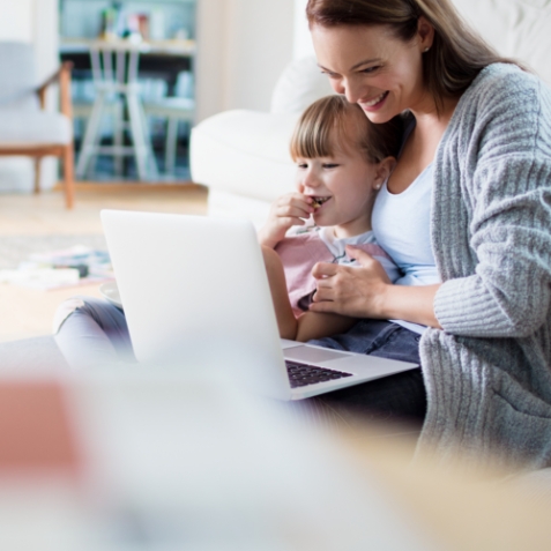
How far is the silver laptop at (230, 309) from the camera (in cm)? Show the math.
Edges: (117, 283), (416, 364)
Actual span ≈ 38.3 cm
Span in pixels = sqrt((416 - 117)^2 + (364 - 283)^2) = 310 px
Focal length ≈ 870 px
Depth = focal length * actual span / span in pixels = 870 * 38.3 / 310 = 107.5 cm
